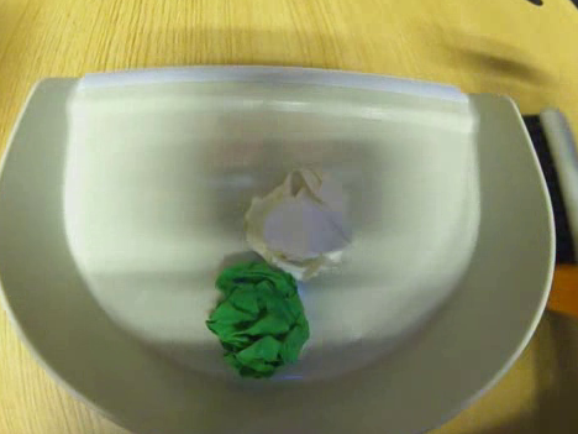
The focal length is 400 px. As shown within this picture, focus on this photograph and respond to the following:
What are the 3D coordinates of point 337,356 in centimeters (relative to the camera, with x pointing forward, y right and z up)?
(13.7, 1.8, -5.8)

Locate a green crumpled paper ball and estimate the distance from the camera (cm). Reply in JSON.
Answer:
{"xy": [258, 318], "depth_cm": 13.3}

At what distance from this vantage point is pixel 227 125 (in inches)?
6.10

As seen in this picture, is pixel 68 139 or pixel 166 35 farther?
pixel 166 35

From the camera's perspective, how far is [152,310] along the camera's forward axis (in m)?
0.139

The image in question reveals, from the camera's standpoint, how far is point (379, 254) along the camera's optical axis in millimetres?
152

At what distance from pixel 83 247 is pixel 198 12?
7.14 inches

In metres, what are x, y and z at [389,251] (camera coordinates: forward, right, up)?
(0.152, 0.040, -0.015)

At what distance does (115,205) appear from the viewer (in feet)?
0.484

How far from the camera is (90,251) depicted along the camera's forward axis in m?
0.141

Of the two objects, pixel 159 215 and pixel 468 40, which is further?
pixel 468 40

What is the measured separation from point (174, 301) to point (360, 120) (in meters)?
0.111

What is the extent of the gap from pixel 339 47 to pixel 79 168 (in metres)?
0.172

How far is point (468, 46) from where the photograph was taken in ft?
0.824

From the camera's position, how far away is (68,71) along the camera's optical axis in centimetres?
19.4

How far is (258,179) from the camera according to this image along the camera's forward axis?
156 mm

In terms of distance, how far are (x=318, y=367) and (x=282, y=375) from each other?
0.54 inches

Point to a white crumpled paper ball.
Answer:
[299,223]
